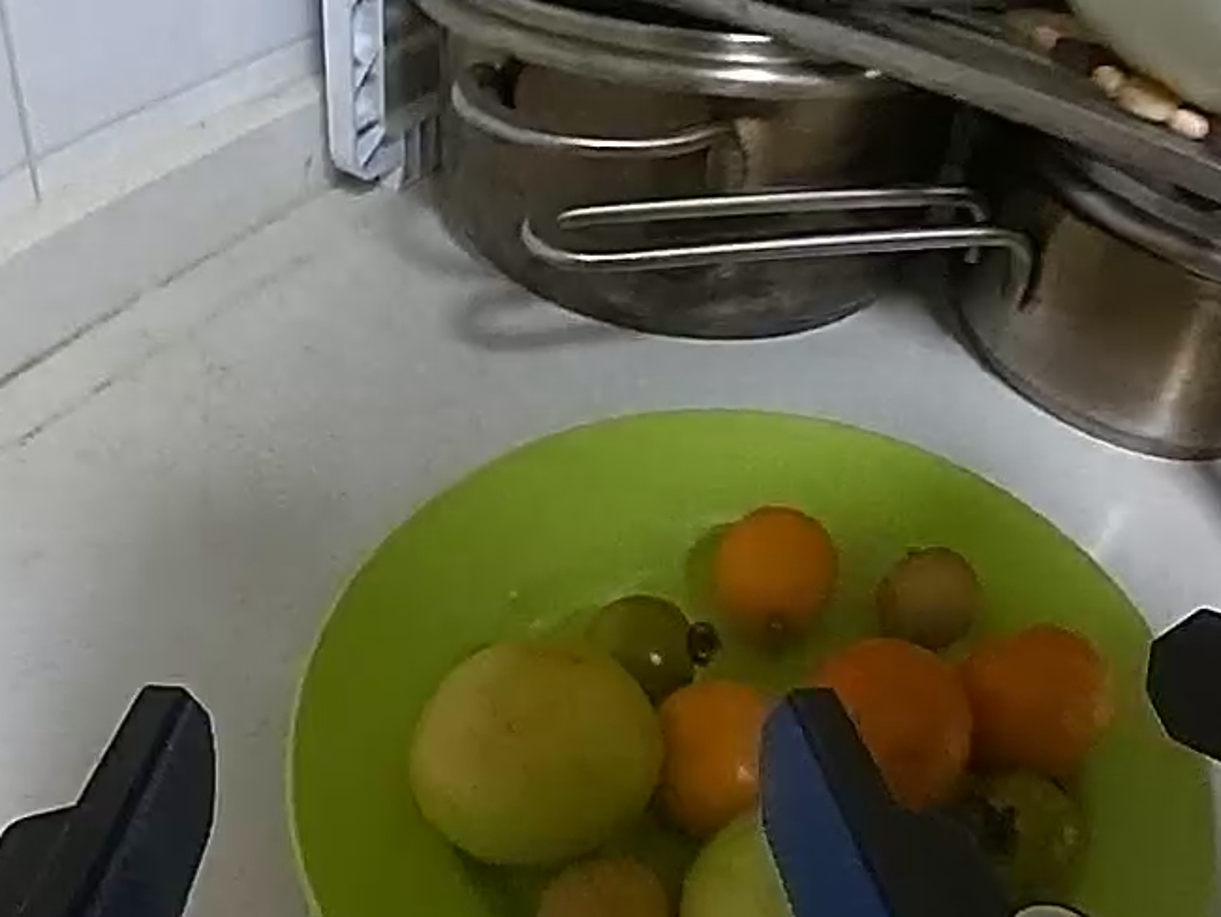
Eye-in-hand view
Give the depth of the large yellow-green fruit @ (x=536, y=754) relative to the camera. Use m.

around 0.220 m

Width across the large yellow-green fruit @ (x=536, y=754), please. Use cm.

around 5.0 cm

